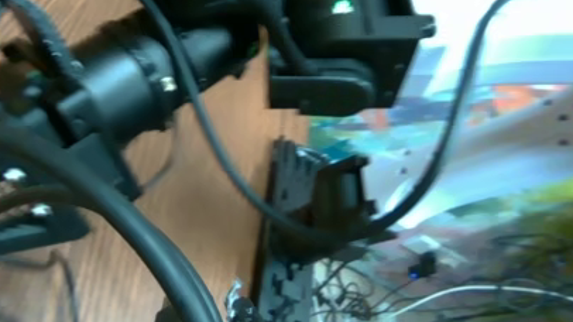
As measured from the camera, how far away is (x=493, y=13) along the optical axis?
0.244 metres

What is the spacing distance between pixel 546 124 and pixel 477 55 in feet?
0.472

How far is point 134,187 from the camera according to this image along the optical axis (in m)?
0.210

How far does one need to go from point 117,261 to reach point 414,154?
290mm

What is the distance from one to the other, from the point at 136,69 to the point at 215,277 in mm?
322

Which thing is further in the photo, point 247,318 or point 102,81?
point 102,81

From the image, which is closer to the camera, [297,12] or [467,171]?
[297,12]

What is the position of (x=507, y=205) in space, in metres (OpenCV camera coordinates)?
(0.665, 0.135, 1.490)

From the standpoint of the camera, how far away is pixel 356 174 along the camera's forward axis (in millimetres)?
443

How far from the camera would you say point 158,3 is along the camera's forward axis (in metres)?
0.216

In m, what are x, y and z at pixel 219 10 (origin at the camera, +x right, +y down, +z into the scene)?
(-0.033, -0.073, 0.220)

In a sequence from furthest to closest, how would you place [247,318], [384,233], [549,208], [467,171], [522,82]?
[549,208] → [384,233] → [467,171] → [522,82] → [247,318]

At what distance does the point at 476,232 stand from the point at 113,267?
4.698ft

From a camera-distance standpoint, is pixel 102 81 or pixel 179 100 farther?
pixel 179 100

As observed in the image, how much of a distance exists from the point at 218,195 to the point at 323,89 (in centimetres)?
32.2

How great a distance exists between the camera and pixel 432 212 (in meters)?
0.415

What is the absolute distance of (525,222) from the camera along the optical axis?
151.0 cm

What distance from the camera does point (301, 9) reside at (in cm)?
24.0

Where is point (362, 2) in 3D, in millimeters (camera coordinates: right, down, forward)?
(37, -81, 238)

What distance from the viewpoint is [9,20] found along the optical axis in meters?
0.450

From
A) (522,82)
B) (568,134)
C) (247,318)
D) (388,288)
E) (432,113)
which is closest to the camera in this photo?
(247,318)

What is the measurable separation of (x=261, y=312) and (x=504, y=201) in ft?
3.979

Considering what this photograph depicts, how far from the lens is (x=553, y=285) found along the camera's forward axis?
4.217ft
